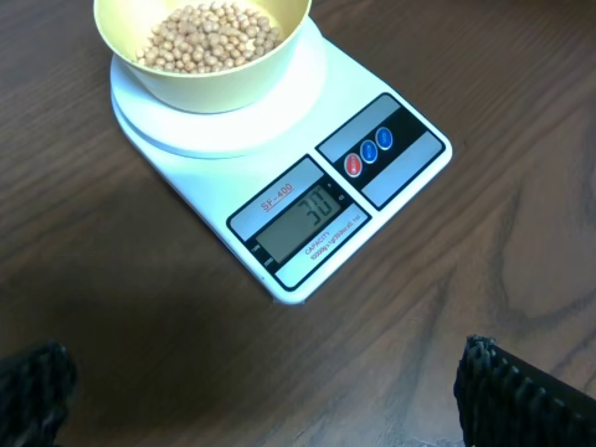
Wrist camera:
So how far away from us is pixel 157,60 in this picture? (Unit: mm) Return JSON. -> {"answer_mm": 232}
Distance from pixel 148,214 to pixel 134,253? (Unit: mm) Return JSON. -> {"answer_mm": 27}
Not the pixel distance, the real one: how far is pixel 157,60 from pixel 55,97? (Unit: mm) Return JSON. -> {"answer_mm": 110}
In this picture, how far from the camera is pixel 262,260? (Unit: mm) Return JSON. -> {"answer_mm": 222}
Compute the depth of pixel 148,214 in camera coordinates. (Unit: mm) Return JSON. -> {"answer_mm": 249}
what is distance of pixel 55,97 to the camera
(Unit: mm) Return JSON. -> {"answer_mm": 284}
How far does pixel 243,396 lie from the point of view of this shot? (Unit: mm) Return JSON. -> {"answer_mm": 209}
